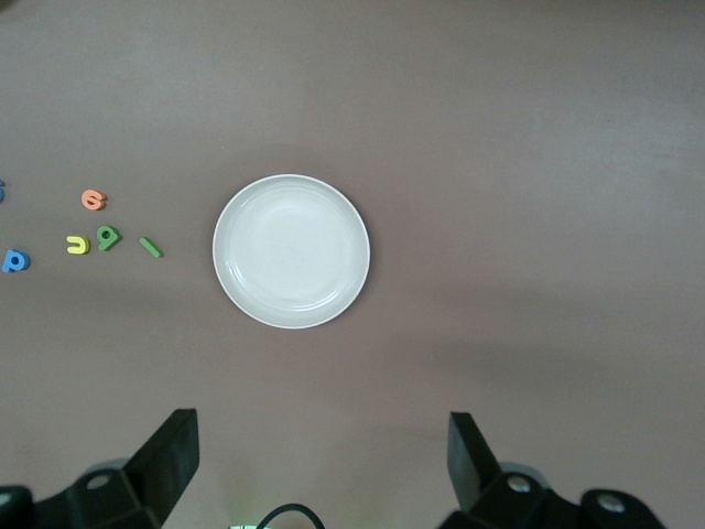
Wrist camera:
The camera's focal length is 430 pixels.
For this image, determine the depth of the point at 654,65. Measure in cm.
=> 50.8 cm.
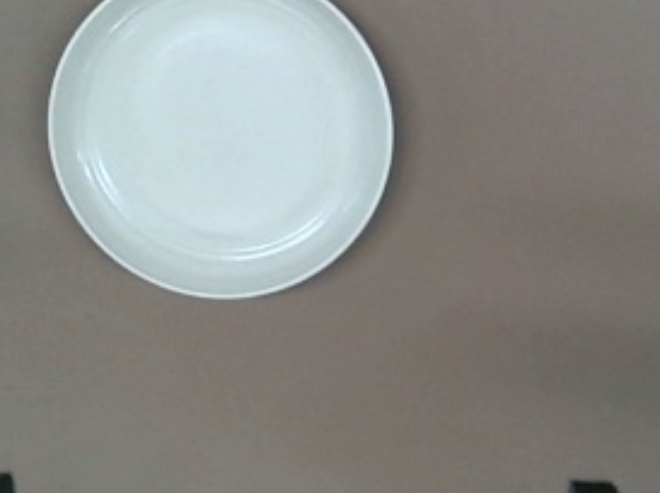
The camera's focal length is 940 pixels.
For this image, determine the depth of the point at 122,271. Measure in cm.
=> 59.6 cm.
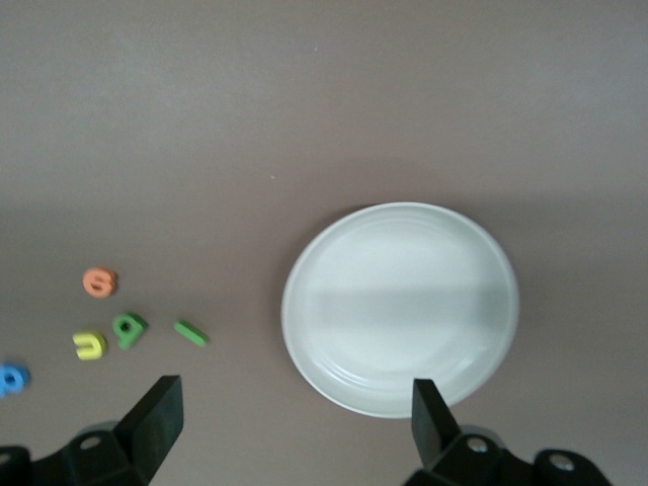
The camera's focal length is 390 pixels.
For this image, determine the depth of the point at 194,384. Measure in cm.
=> 38.1 cm.
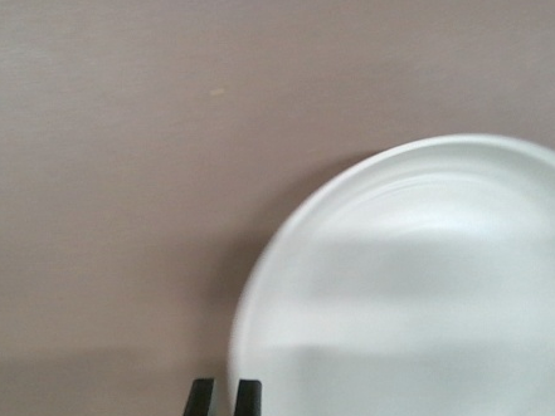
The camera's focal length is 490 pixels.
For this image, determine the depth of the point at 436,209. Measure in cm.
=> 23.2 cm.
